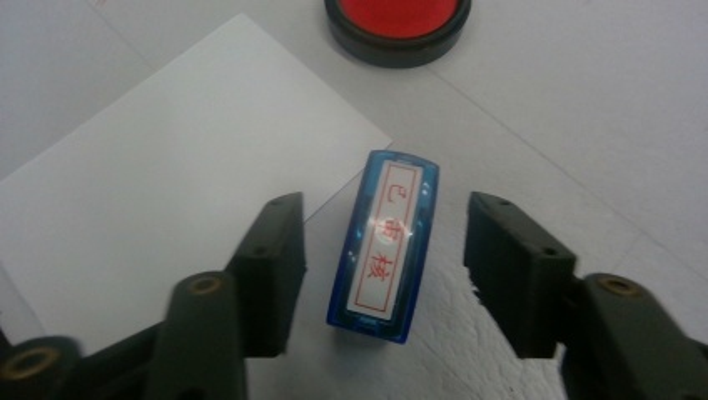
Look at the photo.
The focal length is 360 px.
Q1. Which has the larger distance to the camera, the spot at pixel (648, 182) or the spot at pixel (348, 322)?
A1. The spot at pixel (648, 182)

Q2. Can you tell me which is farther away, the spot at pixel (47, 99) or the spot at pixel (112, 300)?
A2. The spot at pixel (47, 99)

Q3. Who's farther from the camera here, the spot at pixel (91, 264) or the spot at pixel (194, 52)?
A3. The spot at pixel (194, 52)

Q4. Tell me the distance from the viewpoint to the spot at pixel (291, 89).
A4. 0.168 m

